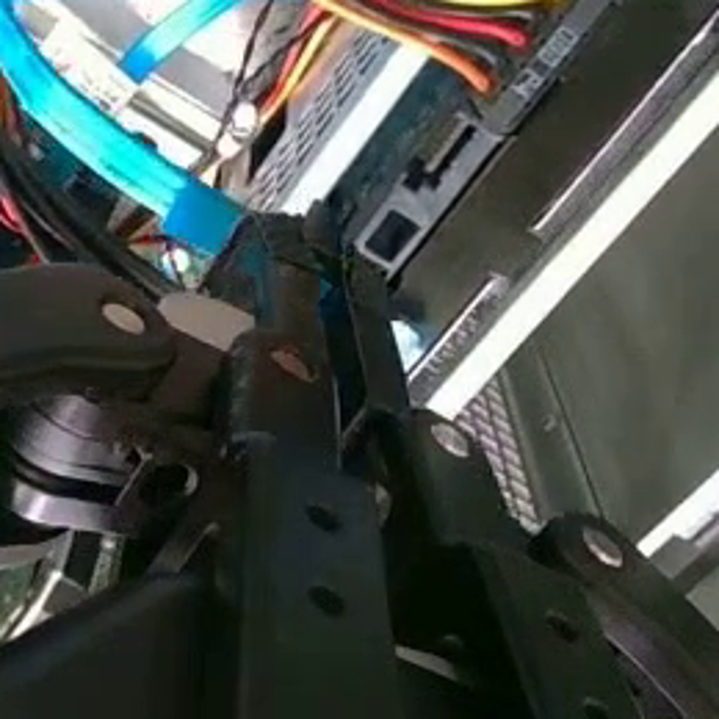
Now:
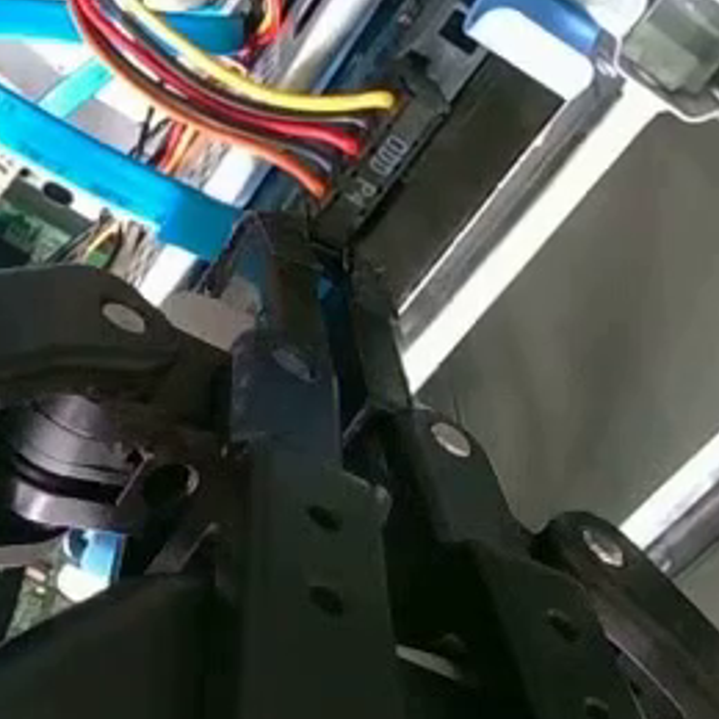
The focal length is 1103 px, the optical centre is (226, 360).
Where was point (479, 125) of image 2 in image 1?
[642, 21]
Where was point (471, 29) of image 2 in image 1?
out of view
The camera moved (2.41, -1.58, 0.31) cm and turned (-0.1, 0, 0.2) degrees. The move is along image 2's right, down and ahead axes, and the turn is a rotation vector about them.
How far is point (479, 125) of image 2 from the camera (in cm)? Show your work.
Match in image 1: (642, 21)
Lens distortion: small
Corrected for the turn = (642, 21) rotated by (0.1, 0, -0.2) degrees = (641, 17)
Shift in x = 641 − 479 = 162 px
Pixels from centre = 641 − 226 = 415 px
Depth = (focal length × move right − pixels from centre × move ahead) / shift = (1103 × 2.41 − 415 × 0.31) / 162 = (2658.23 − 128.65) / 162 = 2529.58 / 162 = 15.6 cm
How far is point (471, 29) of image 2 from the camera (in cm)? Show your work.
Match in image 1: out of view, so can't triangulate
Depth ≈ 13.6 cm
